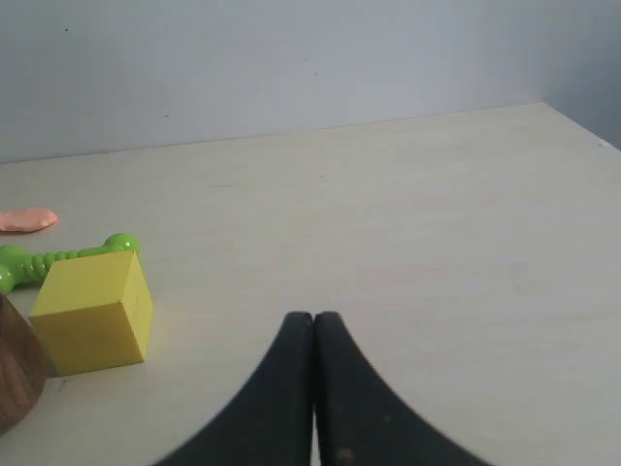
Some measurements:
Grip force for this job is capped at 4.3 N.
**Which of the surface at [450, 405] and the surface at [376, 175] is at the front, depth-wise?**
The surface at [450, 405] is closest.

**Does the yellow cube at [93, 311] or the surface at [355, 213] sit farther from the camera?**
That's the surface at [355, 213].

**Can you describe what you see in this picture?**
A pale wooden table against a plain light wall holds a few objects at its left side, including a yellow block, a green toy, a pink item and something round and brown, with dark gripper fingers in the foreground.

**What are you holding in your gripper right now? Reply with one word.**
Nothing

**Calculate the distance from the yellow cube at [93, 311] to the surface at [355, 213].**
0.272 m or so.

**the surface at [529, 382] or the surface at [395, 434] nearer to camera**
The surface at [395, 434] is nearer the lens.

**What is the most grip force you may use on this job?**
The most grip force I may use is 4.3 N.

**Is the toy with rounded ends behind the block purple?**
No, it's green.

